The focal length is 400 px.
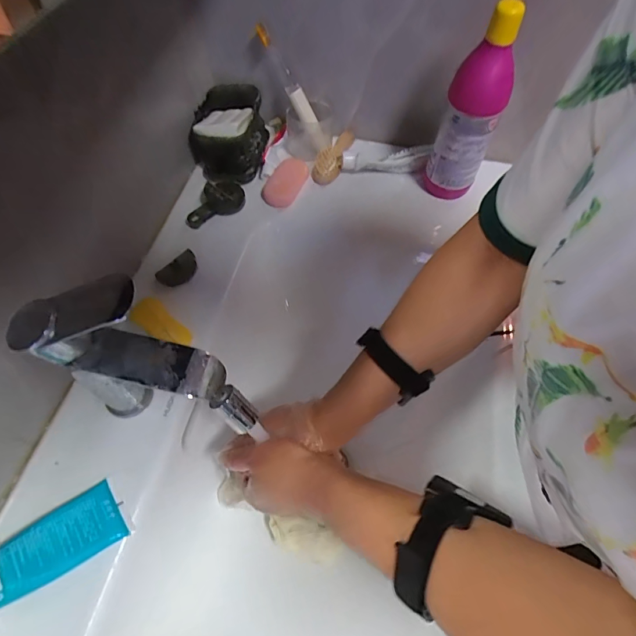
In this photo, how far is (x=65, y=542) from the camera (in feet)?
1.193

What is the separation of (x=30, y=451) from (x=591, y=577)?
0.477 metres

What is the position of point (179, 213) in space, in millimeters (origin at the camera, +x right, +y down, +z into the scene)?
(-200, -152, 581)

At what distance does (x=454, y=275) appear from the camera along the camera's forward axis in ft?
1.105

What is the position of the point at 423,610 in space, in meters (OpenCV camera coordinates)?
(0.070, 0.193, 0.265)

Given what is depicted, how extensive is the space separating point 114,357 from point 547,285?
31.4 centimetres

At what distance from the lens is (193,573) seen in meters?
0.456

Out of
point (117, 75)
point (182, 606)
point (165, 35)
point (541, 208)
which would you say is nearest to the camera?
point (541, 208)

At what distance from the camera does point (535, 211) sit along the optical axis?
10.31 inches

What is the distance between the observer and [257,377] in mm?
556

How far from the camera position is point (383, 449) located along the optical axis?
549 mm

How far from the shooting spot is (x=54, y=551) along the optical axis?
0.358 metres

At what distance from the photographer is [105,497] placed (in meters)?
0.391

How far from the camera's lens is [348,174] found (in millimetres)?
616

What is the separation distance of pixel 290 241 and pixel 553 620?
491 millimetres

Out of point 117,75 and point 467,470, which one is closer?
point 467,470

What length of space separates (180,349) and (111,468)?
0.663 ft

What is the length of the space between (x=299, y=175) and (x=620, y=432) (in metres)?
0.544

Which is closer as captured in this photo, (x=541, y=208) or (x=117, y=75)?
(x=541, y=208)

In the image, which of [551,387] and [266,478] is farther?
[266,478]

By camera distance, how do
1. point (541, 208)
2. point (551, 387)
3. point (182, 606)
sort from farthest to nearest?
point (182, 606) → point (541, 208) → point (551, 387)

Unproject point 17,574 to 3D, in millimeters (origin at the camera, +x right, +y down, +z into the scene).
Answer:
(-255, 217, 342)

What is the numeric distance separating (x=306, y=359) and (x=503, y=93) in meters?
0.413
